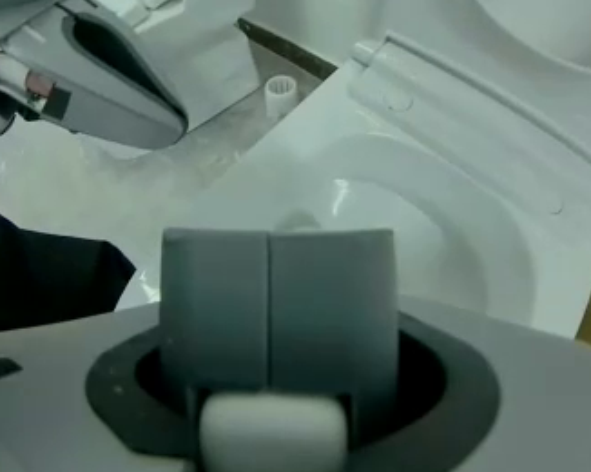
From the camera, how far is the bowl at (521, 253)? Answer in inches. Number only.
Answer:
9.2
whether the spot at (468, 126) is farther from the viewer than the spot at (280, 17)
Answer yes or no.
Answer:
no
I need to know: is the spot at (160, 113) nearer the camera than the spot at (499, 314) is? Answer yes or no.
Answer:
yes
